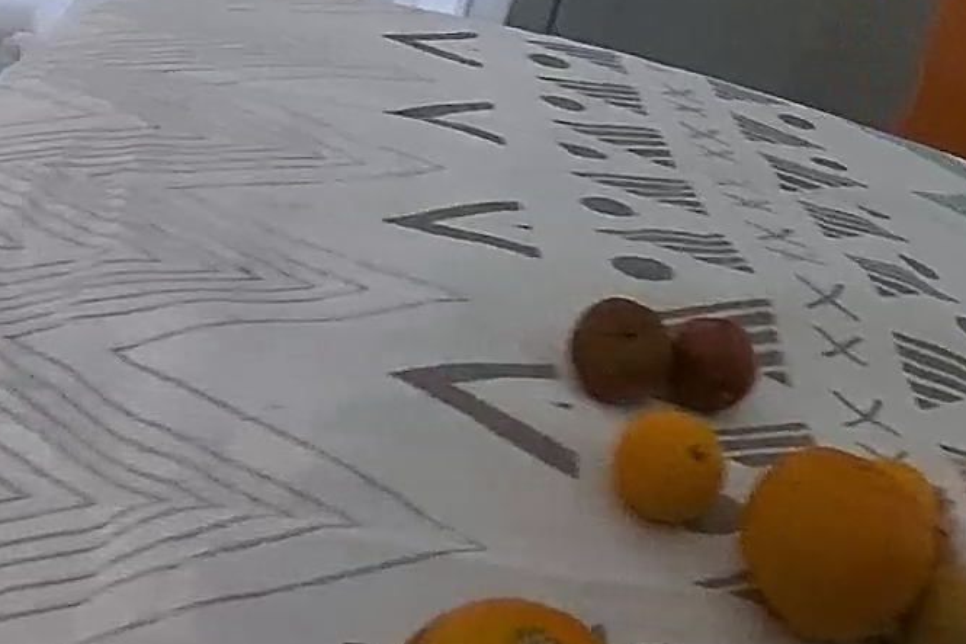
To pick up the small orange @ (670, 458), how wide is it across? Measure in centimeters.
Maybe 2.4 centimeters.

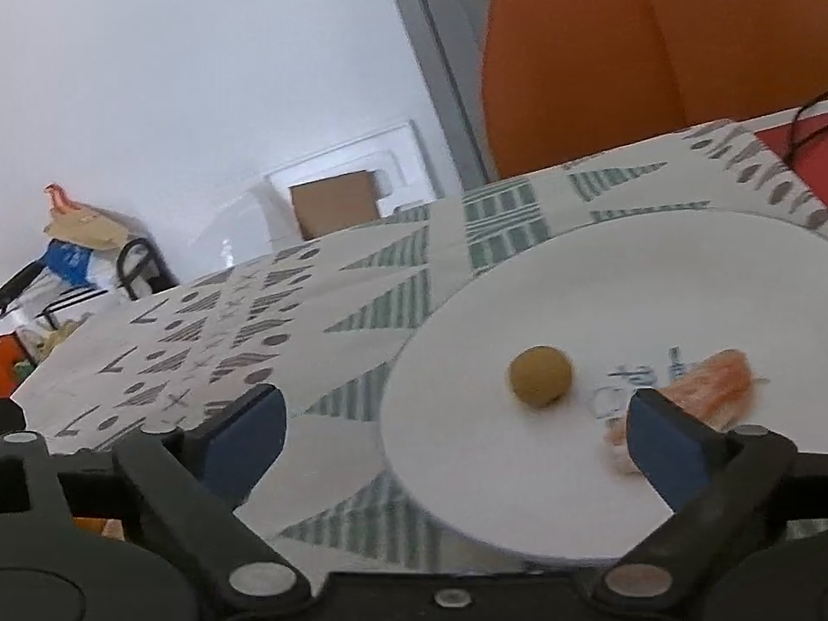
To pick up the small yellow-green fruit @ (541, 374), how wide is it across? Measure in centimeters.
Maybe 2.6 centimeters.

